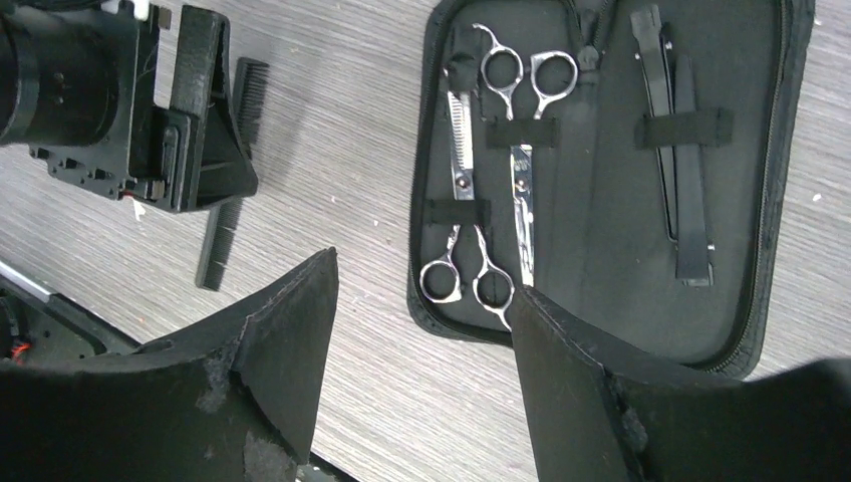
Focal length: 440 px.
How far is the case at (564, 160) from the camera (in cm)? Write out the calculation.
Real span ≈ 20.7 cm
Edge pixels: (419, 140), (783, 190)
Span in the image = sqrt((783 - 419)^2 + (190 - 140)^2) = 367 px
Distance = focal length * real span / span in the image = 440 * 20.7 / 367 = 24.8 cm
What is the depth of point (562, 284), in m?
0.26
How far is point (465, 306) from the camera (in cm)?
27.6
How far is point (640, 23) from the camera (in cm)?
24.4
